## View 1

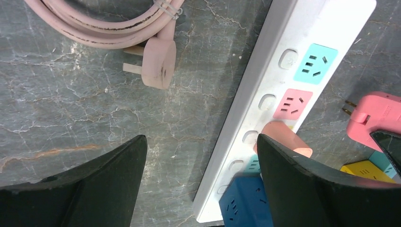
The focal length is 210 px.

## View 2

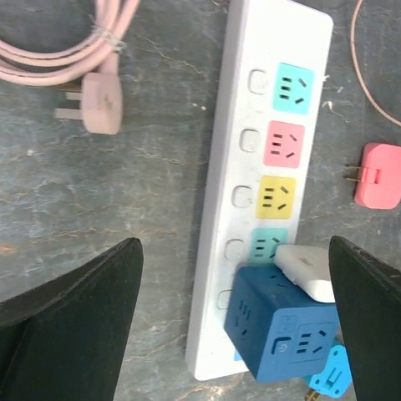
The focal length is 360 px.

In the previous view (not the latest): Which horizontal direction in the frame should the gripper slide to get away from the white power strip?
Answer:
Left
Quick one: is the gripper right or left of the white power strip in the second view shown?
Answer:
Left
